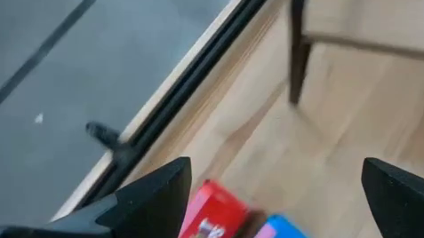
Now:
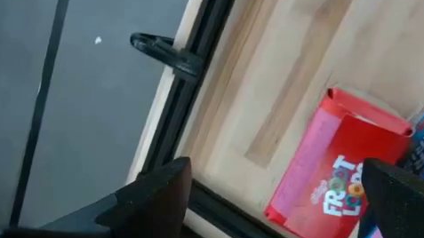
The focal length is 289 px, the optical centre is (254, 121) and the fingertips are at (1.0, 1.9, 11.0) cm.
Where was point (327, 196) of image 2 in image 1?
out of view
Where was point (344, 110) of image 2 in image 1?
[212, 191]
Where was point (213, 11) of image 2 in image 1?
[155, 122]
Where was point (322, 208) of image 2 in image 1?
out of view
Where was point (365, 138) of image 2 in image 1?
[221, 210]
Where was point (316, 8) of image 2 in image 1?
[227, 135]
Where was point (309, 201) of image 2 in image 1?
out of view
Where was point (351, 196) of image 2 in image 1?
out of view
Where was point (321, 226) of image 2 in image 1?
out of view
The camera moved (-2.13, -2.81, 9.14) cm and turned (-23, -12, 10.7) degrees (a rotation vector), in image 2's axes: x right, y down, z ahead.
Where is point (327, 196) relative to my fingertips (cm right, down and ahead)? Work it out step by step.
Match in image 1: out of view, so can't triangulate
Depth by eye ≈ 12.5 cm
Right of the camera = (x − centre x) × depth ÷ focal length = (327 − 254) × 12.5 ÷ 289 = 3.2 cm
Down from the camera = (y − centre y) × depth ÷ focal length = (196 − 121) × 12.5 ÷ 289 = 3.2 cm
Offset = (right, down, depth) − fingertips = (3.2, 3.2, 12.5) − (1.0, 1.9, 11.0) = (2.2, 1.3, 1.5) cm
Between the fingers? no
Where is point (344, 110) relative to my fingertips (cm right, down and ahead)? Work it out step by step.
Match in image 1: (212, 191)
Lens distortion: small
Corrected for the turn = (212, 191) rotated by (23, 12, -10.7) degrees = (276, 74)
Parallax in x = 276 − 344 = -68 px
Pixels from centre = 276 − 254 = 22 px
Depth = (focal length × move right − pixels from centre × move ahead) ÷ parallax = (289 × (-2.13) − 22 × 9.14) ÷ (-68) = (-615.57 − 201.08) ÷ (-68) = -816.65 ÷ (-68) = 12.0 cm
Right of the camera = (x − centre x) × depth ÷ focal length = (344 − 254) × 12.0 ÷ 289 = 3.7 cm
Down from the camera = (y − centre y) × depth ÷ focal length = (110 − 121) × 12.0 ÷ 289 = -0.5 cm
Offset = (right, down, depth) − fingertips = (3.7, -0.5, 12.0) − (1.0, 1.9, 11.0) = (2.7, -2.4, 1.0) cm
Between the fingers? no
